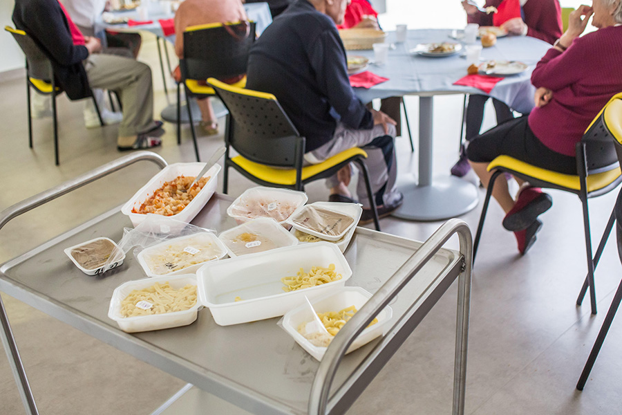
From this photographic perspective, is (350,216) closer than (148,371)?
Yes

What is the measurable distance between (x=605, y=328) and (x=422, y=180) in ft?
4.70

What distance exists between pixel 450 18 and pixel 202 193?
6336 mm

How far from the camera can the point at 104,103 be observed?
4.62 meters

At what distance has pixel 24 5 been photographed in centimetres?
310

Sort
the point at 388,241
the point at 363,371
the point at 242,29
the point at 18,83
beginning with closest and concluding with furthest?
the point at 363,371 < the point at 388,241 < the point at 242,29 < the point at 18,83

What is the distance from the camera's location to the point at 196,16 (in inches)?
128

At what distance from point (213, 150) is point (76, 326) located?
2689 millimetres

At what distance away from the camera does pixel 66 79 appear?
3387 millimetres

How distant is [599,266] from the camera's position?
220 centimetres

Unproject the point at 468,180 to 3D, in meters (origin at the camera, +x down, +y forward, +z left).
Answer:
(-0.16, 3.02, -0.91)

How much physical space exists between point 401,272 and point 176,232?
2.05 ft

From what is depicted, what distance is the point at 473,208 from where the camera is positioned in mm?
2721

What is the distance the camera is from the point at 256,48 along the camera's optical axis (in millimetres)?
2152

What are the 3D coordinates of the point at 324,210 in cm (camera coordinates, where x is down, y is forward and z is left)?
(1, 131, -3)

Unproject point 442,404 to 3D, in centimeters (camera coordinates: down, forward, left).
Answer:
(62, 165, -41)

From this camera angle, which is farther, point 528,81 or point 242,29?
point 242,29

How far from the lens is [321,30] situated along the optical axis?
203 centimetres

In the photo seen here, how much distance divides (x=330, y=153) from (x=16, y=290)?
136cm

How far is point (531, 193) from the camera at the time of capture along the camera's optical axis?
86.9 inches

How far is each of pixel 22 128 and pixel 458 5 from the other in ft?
19.1

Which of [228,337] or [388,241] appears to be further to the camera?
[388,241]

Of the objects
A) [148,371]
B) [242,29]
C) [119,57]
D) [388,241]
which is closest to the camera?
[388,241]
